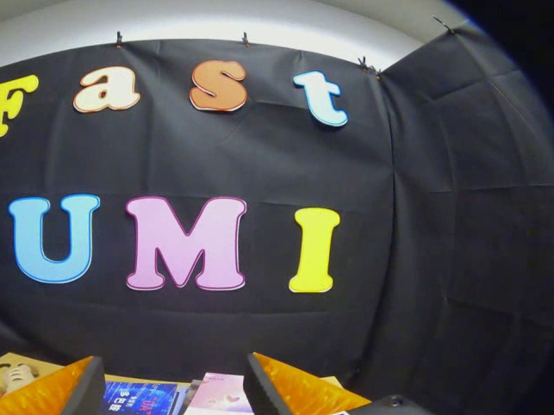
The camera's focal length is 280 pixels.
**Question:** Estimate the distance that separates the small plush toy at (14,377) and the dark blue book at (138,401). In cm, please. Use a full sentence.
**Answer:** The actual distance between the small plush toy at (14,377) and the dark blue book at (138,401) is close to 38.5 centimeters.

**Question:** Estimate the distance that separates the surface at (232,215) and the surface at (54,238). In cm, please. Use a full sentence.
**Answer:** The actual distance between the surface at (232,215) and the surface at (54,238) is close to 59.0 centimeters.

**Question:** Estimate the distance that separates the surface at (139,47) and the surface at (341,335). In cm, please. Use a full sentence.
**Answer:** The actual distance between the surface at (139,47) and the surface at (341,335) is close to 150.5 centimeters.

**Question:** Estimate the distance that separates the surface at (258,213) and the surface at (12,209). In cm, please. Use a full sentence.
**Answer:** The actual distance between the surface at (258,213) and the surface at (12,209) is close to 85.9 centimeters.

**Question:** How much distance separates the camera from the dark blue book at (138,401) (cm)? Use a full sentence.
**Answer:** The range from the camera to the dark blue book at (138,401) is 46.0 centimeters.

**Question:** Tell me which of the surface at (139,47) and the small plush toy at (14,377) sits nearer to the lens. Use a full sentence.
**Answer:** For the surface at (139,47) versus the small plush toy at (14,377), closer to the camera is the small plush toy at (14,377).

